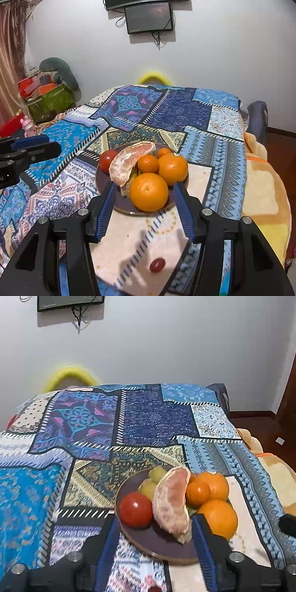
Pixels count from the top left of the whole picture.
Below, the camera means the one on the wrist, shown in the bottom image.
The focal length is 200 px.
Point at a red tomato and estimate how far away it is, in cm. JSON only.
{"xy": [134, 508], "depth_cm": 26.5}
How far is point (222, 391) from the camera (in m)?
1.389
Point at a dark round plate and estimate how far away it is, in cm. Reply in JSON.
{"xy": [156, 545], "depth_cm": 26.1}
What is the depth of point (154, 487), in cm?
30.9
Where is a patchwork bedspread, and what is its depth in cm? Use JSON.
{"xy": [91, 441], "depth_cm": 43.6}
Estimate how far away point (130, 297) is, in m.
0.889
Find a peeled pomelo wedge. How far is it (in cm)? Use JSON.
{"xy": [173, 503], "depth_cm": 26.5}
